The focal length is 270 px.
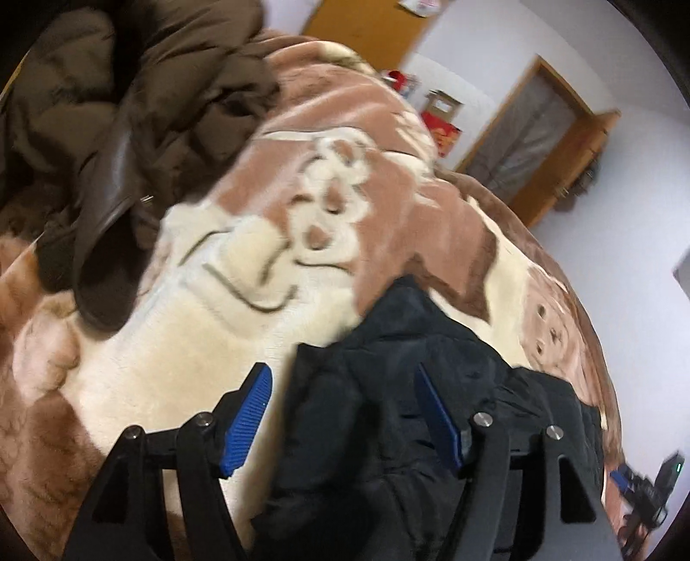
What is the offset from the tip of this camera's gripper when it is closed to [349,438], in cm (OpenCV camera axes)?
(0.4, 4.5, 0.4)

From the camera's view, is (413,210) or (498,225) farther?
(498,225)

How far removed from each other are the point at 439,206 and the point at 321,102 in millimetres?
274

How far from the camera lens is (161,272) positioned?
21.7cm

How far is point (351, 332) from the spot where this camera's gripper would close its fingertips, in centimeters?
5.3

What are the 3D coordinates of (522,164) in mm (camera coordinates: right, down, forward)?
(2006, -1467, 2171)

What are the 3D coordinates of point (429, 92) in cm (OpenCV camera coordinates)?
(80.2, -185.8, 178.6)

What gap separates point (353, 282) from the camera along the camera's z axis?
295 millimetres

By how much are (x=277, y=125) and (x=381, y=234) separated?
0.783ft

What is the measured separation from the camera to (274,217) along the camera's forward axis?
0.867 feet

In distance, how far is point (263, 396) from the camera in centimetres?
10.4

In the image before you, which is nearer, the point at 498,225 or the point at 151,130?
the point at 151,130

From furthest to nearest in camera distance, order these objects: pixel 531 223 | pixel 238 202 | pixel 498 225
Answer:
pixel 531 223 > pixel 498 225 > pixel 238 202

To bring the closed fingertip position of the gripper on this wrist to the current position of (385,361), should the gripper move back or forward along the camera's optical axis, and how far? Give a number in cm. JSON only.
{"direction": "forward", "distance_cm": 3.3}

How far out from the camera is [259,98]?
248 millimetres

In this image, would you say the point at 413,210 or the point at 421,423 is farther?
the point at 413,210

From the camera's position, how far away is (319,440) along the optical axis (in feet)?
0.44

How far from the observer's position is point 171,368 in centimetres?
16.9

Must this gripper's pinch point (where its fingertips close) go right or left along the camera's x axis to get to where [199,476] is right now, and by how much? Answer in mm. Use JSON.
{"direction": "left", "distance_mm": 36}

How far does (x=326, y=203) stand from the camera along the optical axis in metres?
0.32

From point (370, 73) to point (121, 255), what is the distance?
634 millimetres

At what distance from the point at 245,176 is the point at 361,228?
6.54 inches

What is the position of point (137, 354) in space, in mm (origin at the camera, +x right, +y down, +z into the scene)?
(-160, 45, 158)

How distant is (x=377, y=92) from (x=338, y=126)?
0.520 ft

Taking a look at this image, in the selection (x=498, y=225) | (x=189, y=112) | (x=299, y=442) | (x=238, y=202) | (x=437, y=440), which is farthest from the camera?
(x=498, y=225)

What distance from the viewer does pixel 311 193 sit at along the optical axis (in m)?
0.29

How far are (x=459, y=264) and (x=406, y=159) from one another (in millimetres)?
196
